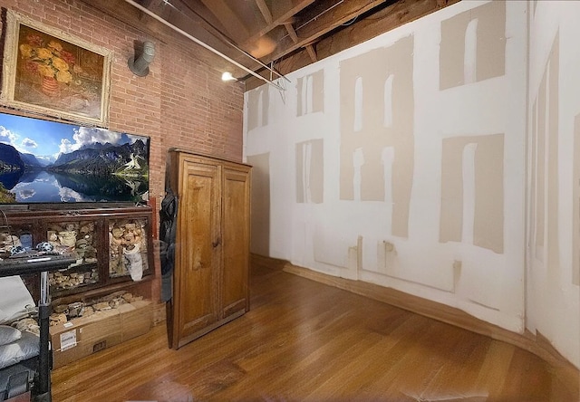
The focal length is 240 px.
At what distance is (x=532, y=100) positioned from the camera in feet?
5.74

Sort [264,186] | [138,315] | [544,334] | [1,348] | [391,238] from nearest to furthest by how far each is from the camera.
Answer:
1. [1,348]
2. [544,334]
3. [138,315]
4. [391,238]
5. [264,186]

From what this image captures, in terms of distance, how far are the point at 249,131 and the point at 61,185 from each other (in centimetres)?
251

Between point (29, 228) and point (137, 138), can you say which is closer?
point (29, 228)

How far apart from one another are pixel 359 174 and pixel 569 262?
1.85 meters

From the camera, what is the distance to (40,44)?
1.75 m

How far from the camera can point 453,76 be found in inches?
86.5

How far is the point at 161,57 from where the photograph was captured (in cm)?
230

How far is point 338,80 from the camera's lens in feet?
9.78

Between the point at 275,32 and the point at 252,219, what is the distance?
8.51 ft

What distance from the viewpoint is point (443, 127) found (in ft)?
7.41

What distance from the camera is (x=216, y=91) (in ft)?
9.86

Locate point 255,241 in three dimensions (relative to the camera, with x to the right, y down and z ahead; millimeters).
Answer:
(-572, 661, 3885)

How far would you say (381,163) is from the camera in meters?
2.65

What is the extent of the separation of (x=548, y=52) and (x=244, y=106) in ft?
10.9

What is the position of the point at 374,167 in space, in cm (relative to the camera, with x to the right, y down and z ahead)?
(96, -38, 270)

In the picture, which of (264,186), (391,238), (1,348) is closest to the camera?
(1,348)

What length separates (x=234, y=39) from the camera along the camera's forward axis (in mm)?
2523

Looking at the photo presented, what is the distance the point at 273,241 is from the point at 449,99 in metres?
2.79

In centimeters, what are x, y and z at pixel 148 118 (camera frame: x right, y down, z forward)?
(-137, -80, 228)

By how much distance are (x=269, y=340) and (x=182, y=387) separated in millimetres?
709

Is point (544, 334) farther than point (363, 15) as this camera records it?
No

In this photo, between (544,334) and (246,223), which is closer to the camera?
(544,334)
